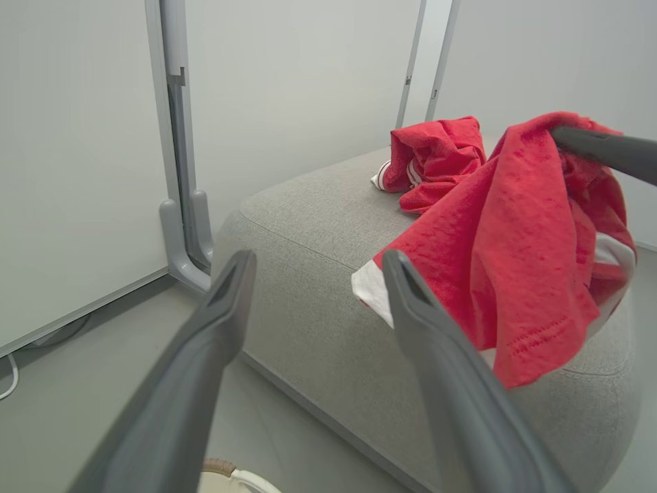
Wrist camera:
1. Need depth of the held garment at pixel column 508, row 239 from the camera. Report lengths in mm.
Estimated at 177 millimetres.
2. Can you tell how far the spot at column 619, row 115 is from the camera? Report lengths in mm.
1016 millimetres, roughly.
3. Camera-to-spot at column 240, row 59 range? Report lengths in mm.
It's about 729 millimetres away.
4. How far away from the viewer does the spot at column 309, row 200 sit? Report lengths in mm.
Approximately 502 millimetres.
5. Would the spot at column 361, row 326 be farther from the viewpoint than the spot at column 369, row 87? Return a boolean.
false
6. Between the spot at column 369, row 87 and the held garment at pixel column 508, row 239, how far is it? Report lengths in mm.
1160 millimetres
